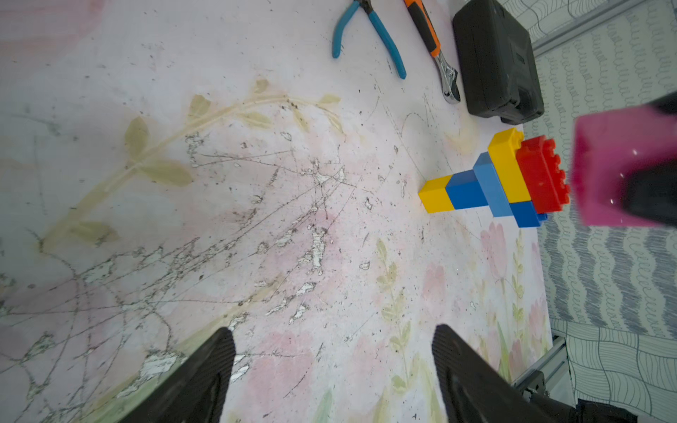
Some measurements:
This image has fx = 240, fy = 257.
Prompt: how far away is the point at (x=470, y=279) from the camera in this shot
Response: Estimated at 15 in.

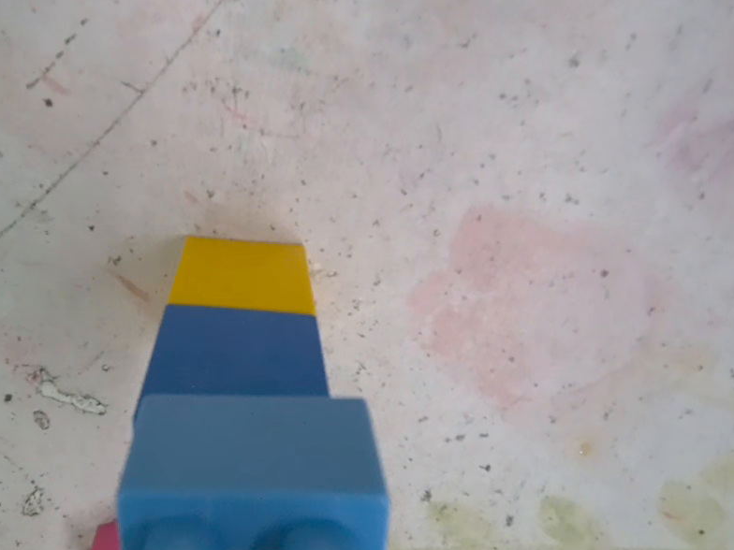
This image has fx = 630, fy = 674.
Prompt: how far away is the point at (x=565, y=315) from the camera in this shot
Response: Estimated at 7 in.

